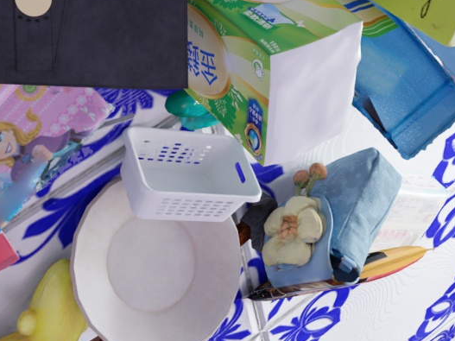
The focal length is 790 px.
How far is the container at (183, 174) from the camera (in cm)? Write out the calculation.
Endpoints: (120, 173), (259, 184)
Real span ≈ 13.2 cm
Span in the image = √((259 - 120)² + (184 - 173)²) = 139 px
Distance from the camera = focal length × real span / span in the image = 790 × 13.2 / 139 = 75.0 cm
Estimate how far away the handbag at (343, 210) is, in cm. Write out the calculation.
Endpoints: (374, 148), (296, 285)
Real span ≈ 18.1 cm
Span in the image = √((374 - 296)² + (285 - 148)²) = 158 px
Distance from the camera = focal length × real span / span in the image = 790 × 18.1 / 158 = 90.5 cm
